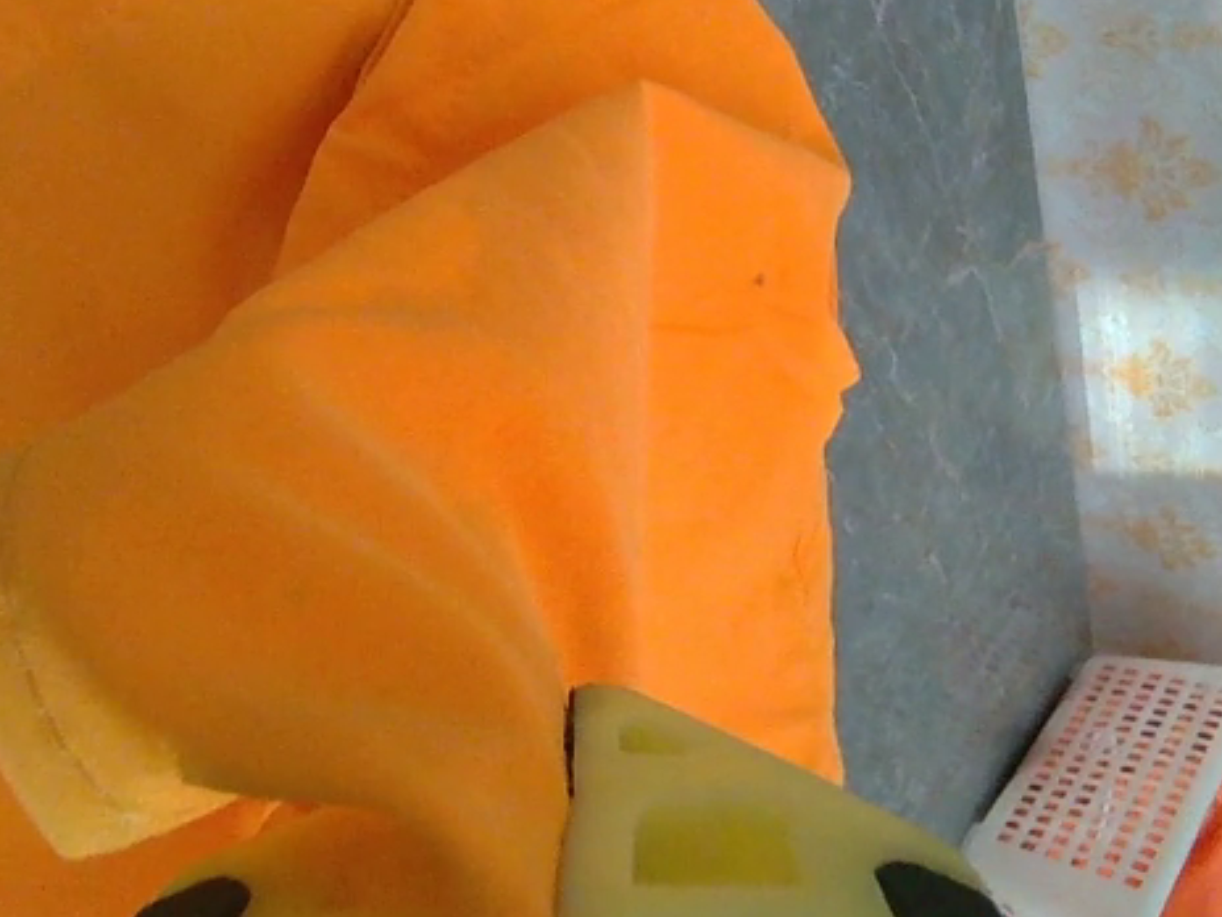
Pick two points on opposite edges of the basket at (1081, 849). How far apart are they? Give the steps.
True span ≈ 10.3 cm
Edges: (1030, 752), (1194, 836)
Span in the image = √((1194 - 1030)² + (836 - 752)²) = 184 px
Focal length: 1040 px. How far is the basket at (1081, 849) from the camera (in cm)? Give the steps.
Depth = focal length × true span / span in the image = 1040 × 10.3 / 184 = 58.2 cm
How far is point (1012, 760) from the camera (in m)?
0.643
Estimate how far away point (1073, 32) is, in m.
0.481
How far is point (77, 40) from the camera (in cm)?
17.9
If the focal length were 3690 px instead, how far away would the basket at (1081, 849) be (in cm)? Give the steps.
Depth = focal length × true span / span in the image = 3690 × 10.3 / 184 = 206.6 cm
